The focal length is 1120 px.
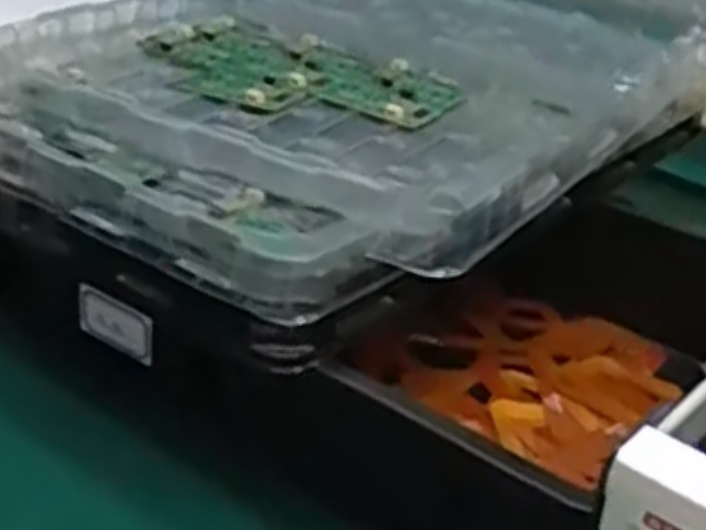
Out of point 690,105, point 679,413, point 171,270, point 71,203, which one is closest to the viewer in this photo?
point 679,413

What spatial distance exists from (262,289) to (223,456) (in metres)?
0.131

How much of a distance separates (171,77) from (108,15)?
0.292ft

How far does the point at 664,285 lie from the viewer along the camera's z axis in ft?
2.401

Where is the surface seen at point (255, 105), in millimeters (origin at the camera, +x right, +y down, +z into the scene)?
(-53, -88, 612)

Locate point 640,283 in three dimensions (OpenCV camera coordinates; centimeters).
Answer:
(18.6, 1.2, 73.5)

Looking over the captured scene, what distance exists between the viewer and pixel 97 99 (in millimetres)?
563

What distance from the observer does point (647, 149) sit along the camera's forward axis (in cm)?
72.8

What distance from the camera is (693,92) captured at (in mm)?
792

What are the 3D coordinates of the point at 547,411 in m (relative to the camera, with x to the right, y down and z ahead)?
(0.104, 0.079, 0.609)

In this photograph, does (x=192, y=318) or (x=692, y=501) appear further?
(x=192, y=318)

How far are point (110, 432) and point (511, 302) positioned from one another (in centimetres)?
26.6

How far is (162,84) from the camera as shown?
64.4 cm

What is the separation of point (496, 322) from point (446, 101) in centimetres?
14.2

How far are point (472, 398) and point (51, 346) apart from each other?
0.238 meters

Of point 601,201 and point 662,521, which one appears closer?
point 662,521

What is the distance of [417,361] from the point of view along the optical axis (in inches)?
25.49

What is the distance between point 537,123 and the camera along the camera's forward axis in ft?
1.967

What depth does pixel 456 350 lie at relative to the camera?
66.1 cm

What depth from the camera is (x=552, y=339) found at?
690mm

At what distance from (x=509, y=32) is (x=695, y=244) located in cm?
23.0

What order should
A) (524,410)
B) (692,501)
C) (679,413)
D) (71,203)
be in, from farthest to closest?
(524,410) > (71,203) > (679,413) > (692,501)

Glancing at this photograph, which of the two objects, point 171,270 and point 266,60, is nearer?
point 171,270
